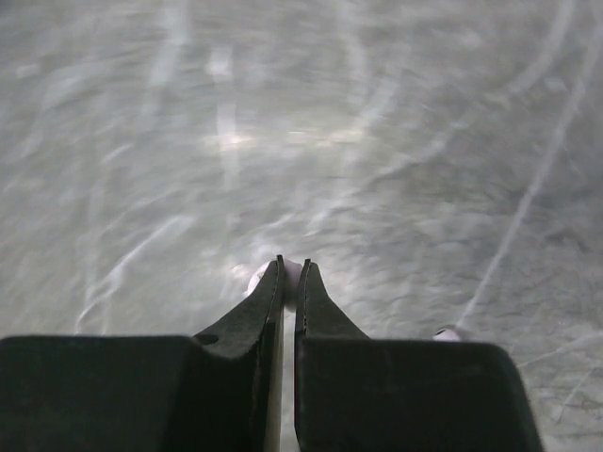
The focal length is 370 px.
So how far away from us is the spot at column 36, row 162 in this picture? 12.4 in
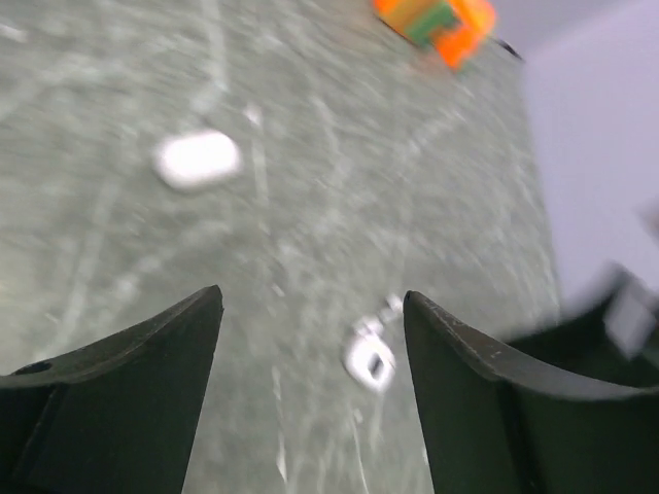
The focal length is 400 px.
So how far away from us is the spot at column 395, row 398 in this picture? 16.3 in
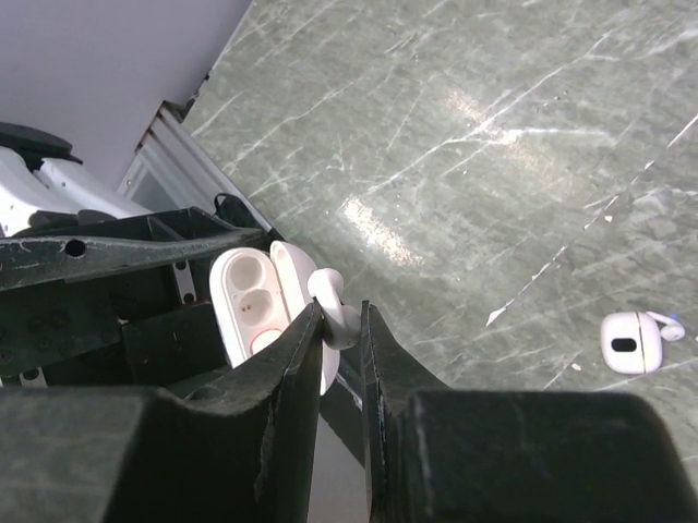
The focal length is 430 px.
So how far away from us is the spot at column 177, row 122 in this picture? 25.0 in
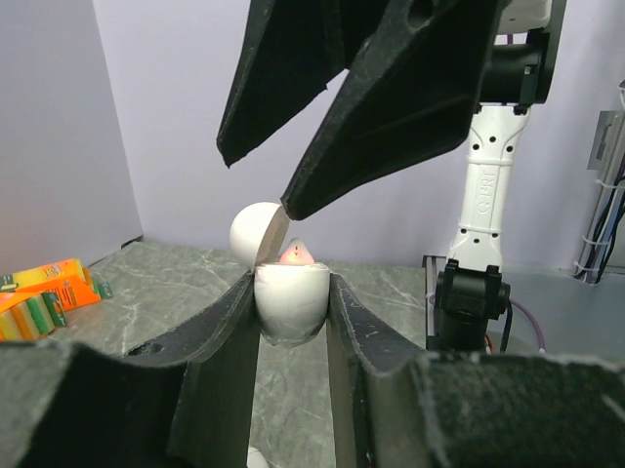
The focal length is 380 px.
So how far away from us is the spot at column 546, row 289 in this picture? 27.5 in
